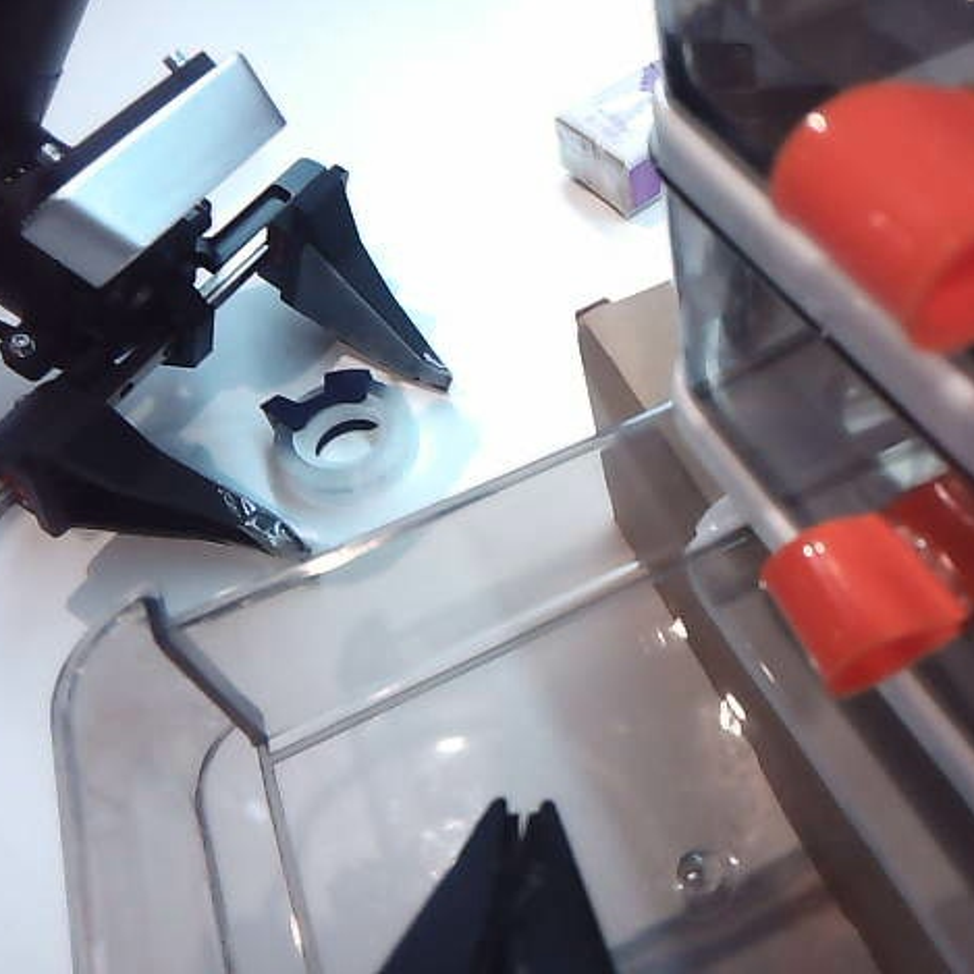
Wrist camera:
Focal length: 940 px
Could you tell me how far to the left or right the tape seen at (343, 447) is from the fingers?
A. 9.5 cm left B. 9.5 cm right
A

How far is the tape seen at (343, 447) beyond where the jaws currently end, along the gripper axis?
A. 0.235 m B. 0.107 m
A

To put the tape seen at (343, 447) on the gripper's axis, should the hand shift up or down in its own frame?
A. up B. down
B

